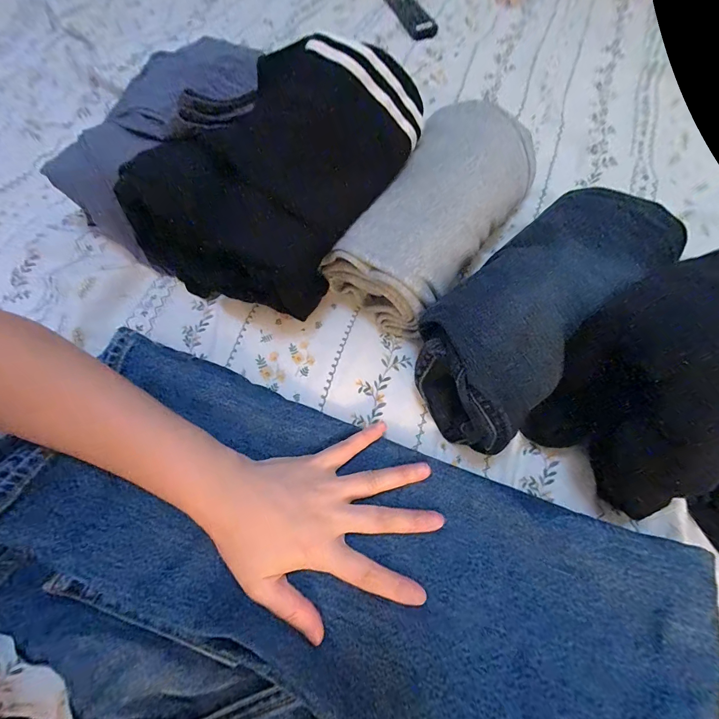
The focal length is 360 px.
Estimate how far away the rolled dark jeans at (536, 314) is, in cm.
31.1
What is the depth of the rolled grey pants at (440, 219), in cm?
37.0
